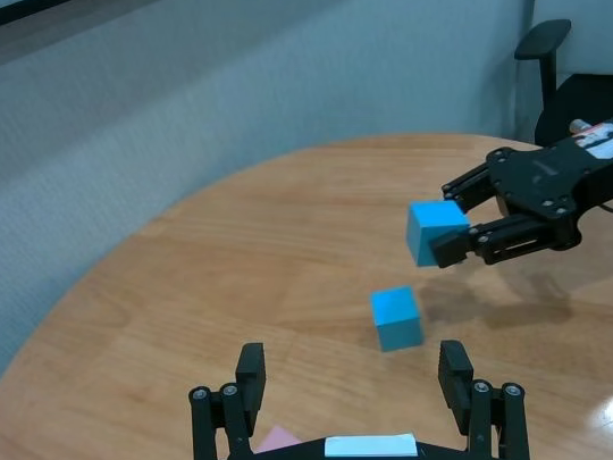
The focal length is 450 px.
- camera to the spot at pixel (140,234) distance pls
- 528 millimetres
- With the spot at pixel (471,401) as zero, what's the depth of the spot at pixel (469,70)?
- 922 millimetres
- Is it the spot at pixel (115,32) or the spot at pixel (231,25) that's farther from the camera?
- The spot at pixel (231,25)
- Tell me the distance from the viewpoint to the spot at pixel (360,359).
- 316 millimetres
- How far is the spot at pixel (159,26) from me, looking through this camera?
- 496 millimetres
